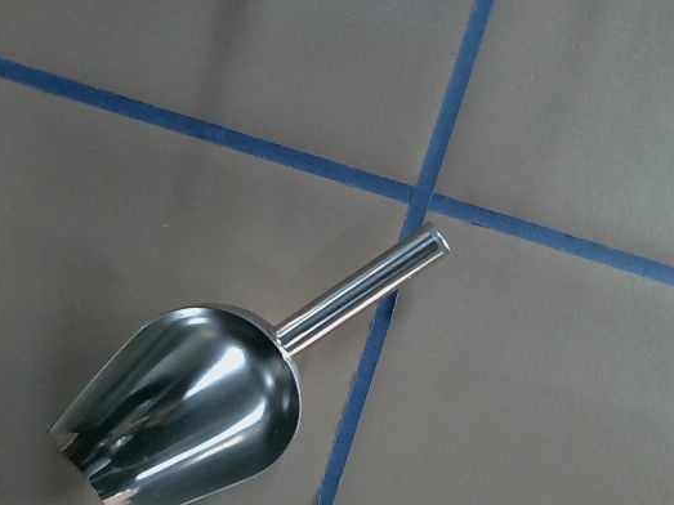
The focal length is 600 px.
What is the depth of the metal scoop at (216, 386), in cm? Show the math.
Actual size: about 21.7 cm
Edge pixels: (93, 484), (405, 239)
Size in the image = sqrt((405 - 93)^2 + (484 - 239)^2) = 397 px
Depth = focal length * actual size / size in the image = 600 * 21.7 / 397 = 32.8 cm
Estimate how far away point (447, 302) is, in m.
0.339
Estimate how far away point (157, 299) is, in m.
0.336
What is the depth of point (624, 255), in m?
0.339
